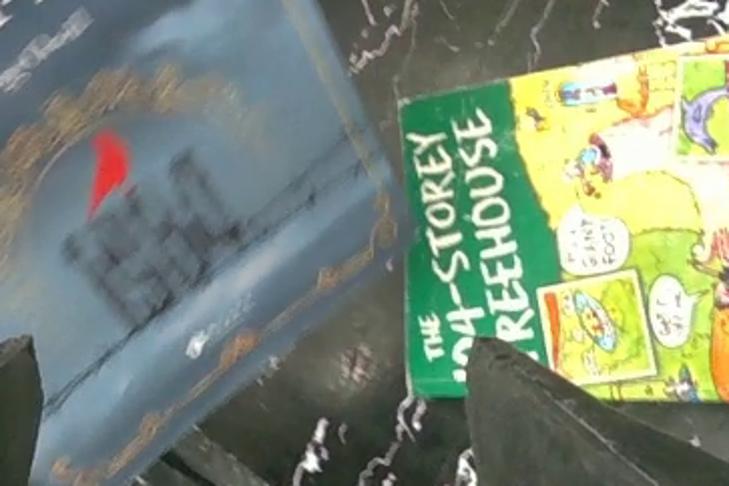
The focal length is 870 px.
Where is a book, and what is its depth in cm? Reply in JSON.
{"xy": [695, 203], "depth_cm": 31.1}
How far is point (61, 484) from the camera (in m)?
0.264
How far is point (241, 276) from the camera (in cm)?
26.7
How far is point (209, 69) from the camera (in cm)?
23.2
